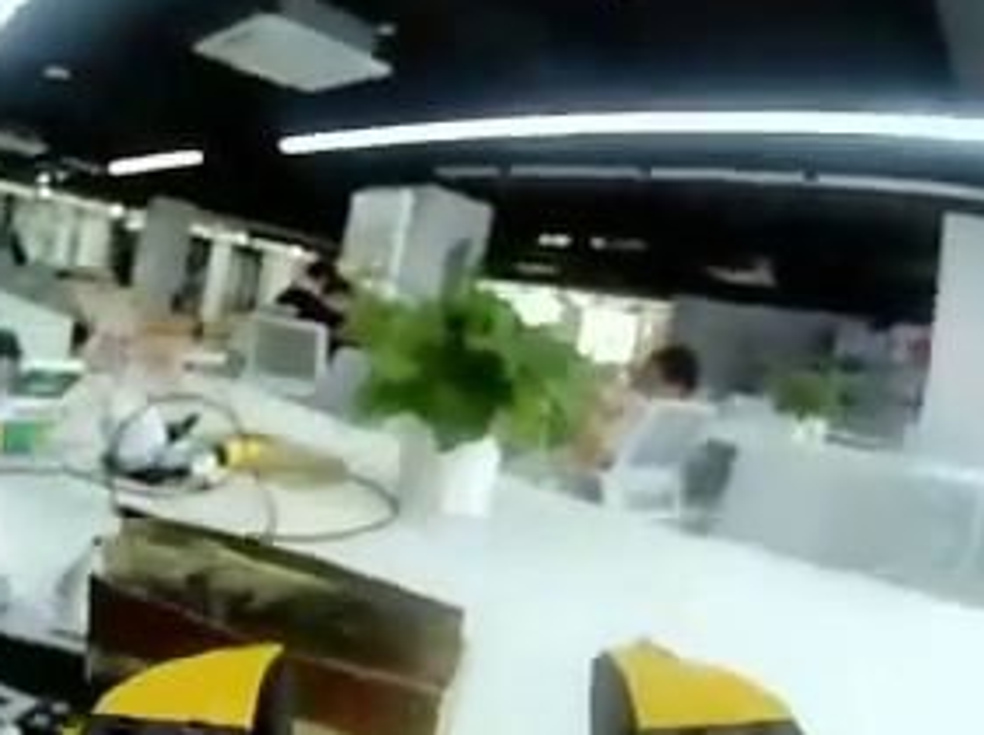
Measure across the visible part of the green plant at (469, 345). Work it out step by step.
Real size ≈ 20.2 cm
Opposite edges: (469, 288), (469, 439)
Size in pixels = 439 - 288 = 151 px
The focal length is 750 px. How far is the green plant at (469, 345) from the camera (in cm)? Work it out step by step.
Depth = focal length * real size / size in pixels = 750 * 20.2 / 151 = 100.3 cm
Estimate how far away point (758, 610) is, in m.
0.76
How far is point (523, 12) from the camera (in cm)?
367.2
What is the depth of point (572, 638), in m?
0.63
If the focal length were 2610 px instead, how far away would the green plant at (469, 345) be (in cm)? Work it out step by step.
Depth = focal length * real size / size in pixels = 2610 * 20.2 / 151 = 349.2 cm
